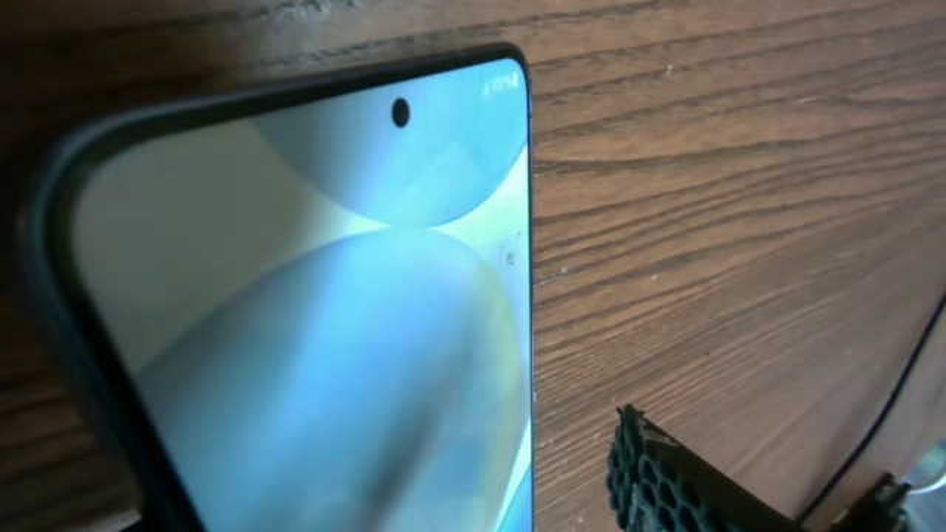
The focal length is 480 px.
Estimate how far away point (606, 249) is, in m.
0.124
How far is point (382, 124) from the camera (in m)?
0.073
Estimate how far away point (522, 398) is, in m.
0.118
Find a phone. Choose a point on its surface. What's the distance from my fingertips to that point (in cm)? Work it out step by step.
Where the fingertips would meet: pixel (469, 437), depth ≈ 9.5 cm
Phone: pixel (277, 231), depth ≈ 6.7 cm
Forward = object depth − fingertip depth = 6.7 − 9.5 = -2.8 cm
Right of the fingertips ≈ -2.7 cm
Down from the fingertips ≈ -3.9 cm
Distance = √(forward² + right² + down²) = √((-2.8)² + (-2.7)² + (-3.9)²) = 5.5 cm
